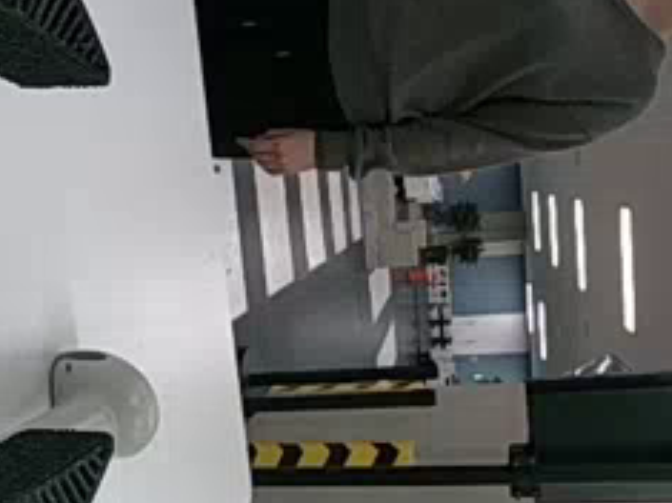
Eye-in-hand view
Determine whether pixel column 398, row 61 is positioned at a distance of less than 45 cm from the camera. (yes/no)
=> No
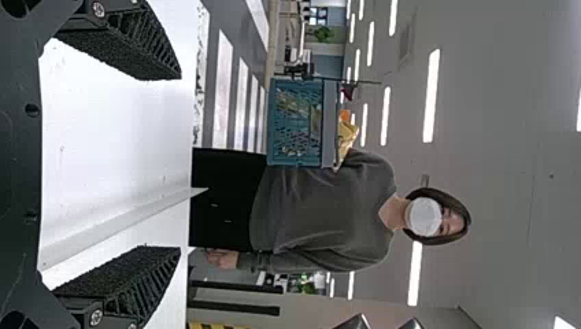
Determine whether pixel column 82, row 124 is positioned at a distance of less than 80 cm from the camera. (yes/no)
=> Yes
